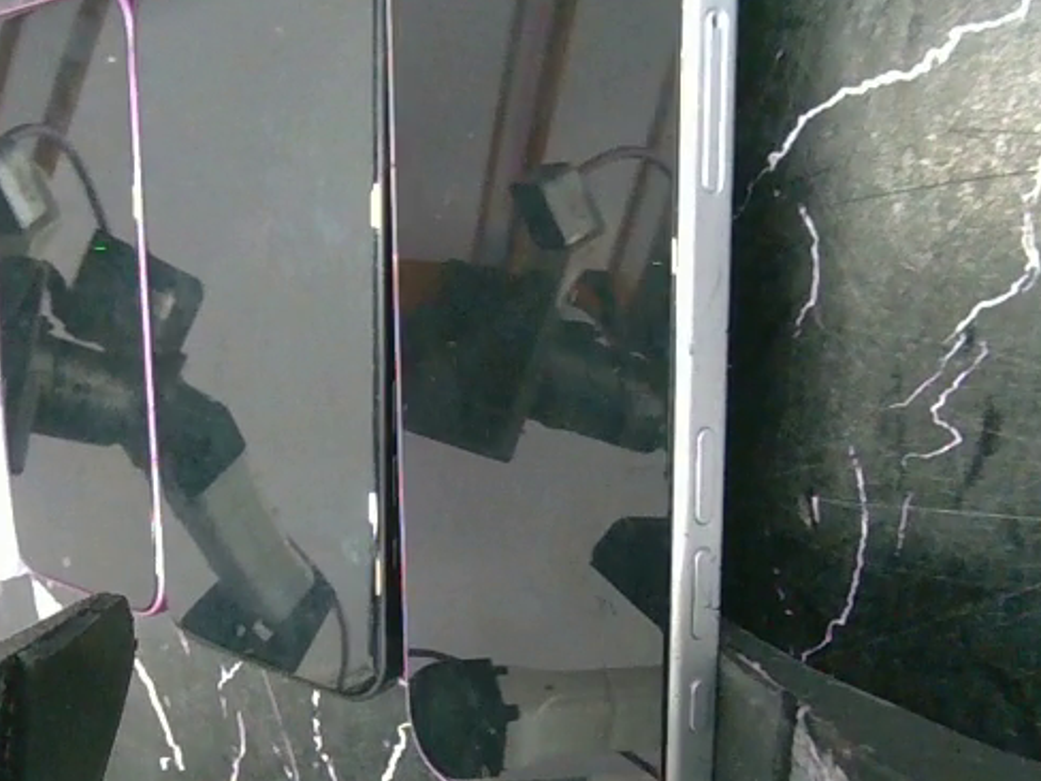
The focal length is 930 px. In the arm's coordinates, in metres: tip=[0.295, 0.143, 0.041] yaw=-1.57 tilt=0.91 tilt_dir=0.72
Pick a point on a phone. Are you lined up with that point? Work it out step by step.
Phone: pixel (562, 92)
Going straight down, the gripper lands at: (437, 595)
Offset right in the image ≈ 0.022 m
Offset up in the image ≈ 0.078 m
Image right, in the arm's axes = (cos(yaw), sin(yaw)) = (cos(-1.57), sin(-1.57)) = (0.001, -1.000)
Image up, in the arm's axes = (-sin(yaw), cos(yaw)) = (1.000, 0.001)
Move = offset right · image right + offset up · image up = 0.022 · (0.001, -1.000) + 0.078 · (1.000, 0.001) = (0.078, -0.022) m
New position = tip + move = (0.295, 0.143) + (0.078, -0.022) = (0.373, 0.121) m
Distance to move = √(0.078² + (-0.022)²) = 0.081 m
Lined up (within 0.02 m)? 0.081 ≥ 0.02, so no
